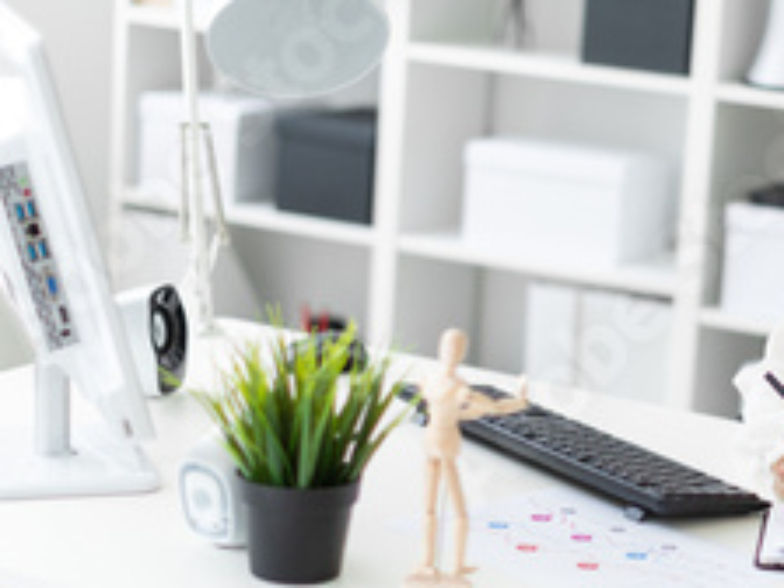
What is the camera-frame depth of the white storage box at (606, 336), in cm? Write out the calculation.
Opposite edges: (524, 333), (669, 353)
True size across the line of sight ≈ 25.5 cm
Apparent size = √((669 - 524)² + (353 - 333)²) = 146 px
Focal length ≈ 2060 px
Distance from the camera = focal length × true size / apparent size = 2060 × 25.5 / 146 = 359.8 cm
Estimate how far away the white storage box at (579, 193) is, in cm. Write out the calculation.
Opposite edges: (463, 191), (670, 213)
True size across the line of sight ≈ 35.9 cm
Apparent size = √((670 - 463)² + (213 - 191)²) = 208 px
Distance from the camera = focal length × true size / apparent size = 2060 × 35.9 / 208 = 355.5 cm
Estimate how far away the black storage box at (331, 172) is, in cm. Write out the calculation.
Opposite edges: (325, 108), (325, 218)
True size across the line of sight ≈ 19.8 cm
Apparent size = 218 - 108 = 110 px
Distance from the camera = focal length × true size / apparent size = 2060 × 19.8 / 110 = 370.8 cm
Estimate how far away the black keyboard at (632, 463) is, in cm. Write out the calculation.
Opposite edges: (460, 428), (768, 504)
True size across the line of sight ≈ 27.9 cm
Apparent size = √((768 - 460)² + (504 - 428)²) = 317 px
Distance from the camera = focal length × true size / apparent size = 2060 × 27.9 / 317 = 181.3 cm
